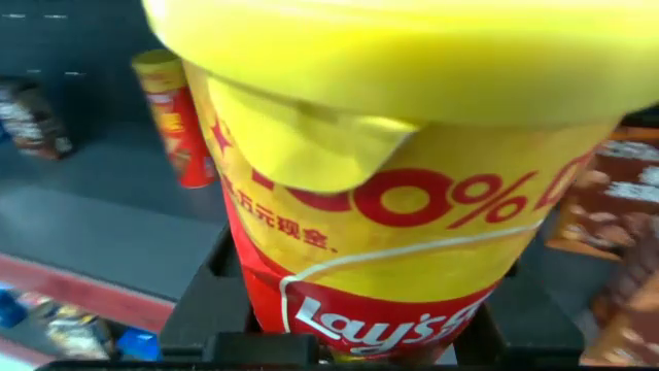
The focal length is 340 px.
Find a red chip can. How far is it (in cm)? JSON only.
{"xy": [157, 63], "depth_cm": 41.8}
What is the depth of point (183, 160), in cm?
48.9
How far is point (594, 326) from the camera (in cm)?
27.0
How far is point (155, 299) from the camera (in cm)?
37.0
